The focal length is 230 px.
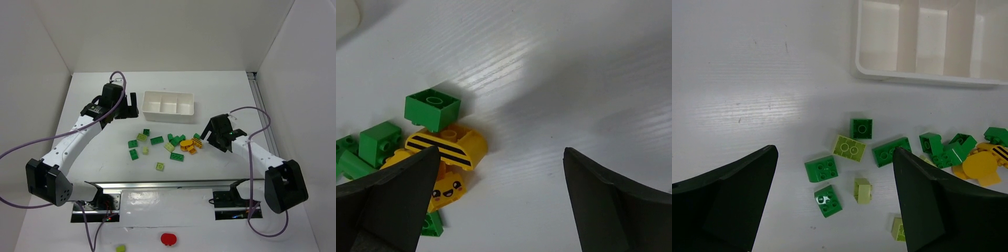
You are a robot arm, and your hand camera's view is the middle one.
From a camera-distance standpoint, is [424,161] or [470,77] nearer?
[424,161]

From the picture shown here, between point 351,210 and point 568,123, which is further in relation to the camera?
point 568,123

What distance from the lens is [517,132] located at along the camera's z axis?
0.190 m

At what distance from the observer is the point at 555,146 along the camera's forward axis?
0.184m

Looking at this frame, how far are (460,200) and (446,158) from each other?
75 millimetres

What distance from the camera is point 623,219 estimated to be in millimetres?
71

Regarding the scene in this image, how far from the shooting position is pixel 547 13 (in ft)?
0.501

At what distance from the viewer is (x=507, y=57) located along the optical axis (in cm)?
17.1

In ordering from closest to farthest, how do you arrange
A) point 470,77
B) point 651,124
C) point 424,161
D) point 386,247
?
point 386,247 < point 424,161 < point 651,124 < point 470,77

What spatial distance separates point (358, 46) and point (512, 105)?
154mm

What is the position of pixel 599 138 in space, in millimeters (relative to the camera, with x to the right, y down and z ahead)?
(73, 10, 171)

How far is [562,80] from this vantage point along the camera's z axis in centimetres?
16.5

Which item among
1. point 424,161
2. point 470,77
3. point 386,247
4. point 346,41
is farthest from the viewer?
point 346,41

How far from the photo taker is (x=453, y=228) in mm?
256

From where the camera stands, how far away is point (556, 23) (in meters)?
0.153

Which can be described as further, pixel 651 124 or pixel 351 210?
pixel 651 124

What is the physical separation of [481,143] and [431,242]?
164 millimetres

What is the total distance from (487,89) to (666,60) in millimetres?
125

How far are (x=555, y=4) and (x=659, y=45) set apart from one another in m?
0.071

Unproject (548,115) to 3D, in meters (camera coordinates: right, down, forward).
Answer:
(0.035, -0.008, 0.177)

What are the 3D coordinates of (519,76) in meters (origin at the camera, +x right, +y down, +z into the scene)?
(0.012, -0.038, 0.174)

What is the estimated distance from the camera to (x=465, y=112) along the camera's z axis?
0.199 metres

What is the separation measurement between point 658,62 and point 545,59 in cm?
7.2
